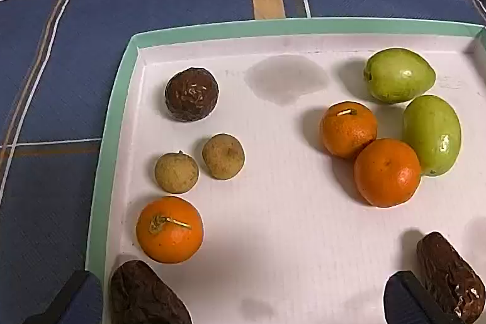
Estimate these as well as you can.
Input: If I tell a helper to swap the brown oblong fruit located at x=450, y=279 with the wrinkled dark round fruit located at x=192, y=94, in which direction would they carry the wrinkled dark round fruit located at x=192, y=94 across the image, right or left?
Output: right
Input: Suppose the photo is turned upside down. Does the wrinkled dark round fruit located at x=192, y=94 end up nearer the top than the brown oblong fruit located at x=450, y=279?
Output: no
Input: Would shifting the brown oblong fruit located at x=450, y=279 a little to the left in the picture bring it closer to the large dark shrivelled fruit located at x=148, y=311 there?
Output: yes
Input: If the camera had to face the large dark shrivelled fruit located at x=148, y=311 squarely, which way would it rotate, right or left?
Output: left
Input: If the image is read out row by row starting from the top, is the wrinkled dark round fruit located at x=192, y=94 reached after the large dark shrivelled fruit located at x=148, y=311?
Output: no
